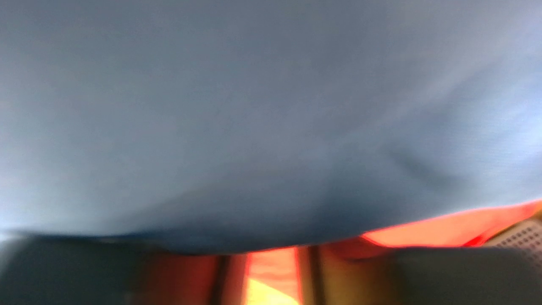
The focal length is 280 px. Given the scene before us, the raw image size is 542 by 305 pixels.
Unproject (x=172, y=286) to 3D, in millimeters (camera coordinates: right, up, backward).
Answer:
(-21, -26, -55)

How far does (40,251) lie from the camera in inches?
1.31

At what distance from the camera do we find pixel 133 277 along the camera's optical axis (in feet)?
0.144

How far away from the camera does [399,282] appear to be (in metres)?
0.047

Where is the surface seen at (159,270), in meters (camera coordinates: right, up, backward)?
(-0.021, -0.020, -0.049)

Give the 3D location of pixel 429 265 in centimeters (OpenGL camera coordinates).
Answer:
(2.3, -1.6, -4.0)

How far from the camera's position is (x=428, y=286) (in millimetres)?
40

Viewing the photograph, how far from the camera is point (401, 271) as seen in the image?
4.4cm

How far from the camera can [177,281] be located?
57 millimetres

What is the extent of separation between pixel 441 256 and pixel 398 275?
10 mm

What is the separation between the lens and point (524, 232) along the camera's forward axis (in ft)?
1.775

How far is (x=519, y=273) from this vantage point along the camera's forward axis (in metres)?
0.031

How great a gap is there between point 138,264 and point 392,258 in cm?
4.1

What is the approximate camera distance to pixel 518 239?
540mm

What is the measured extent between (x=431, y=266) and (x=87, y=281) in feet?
0.155
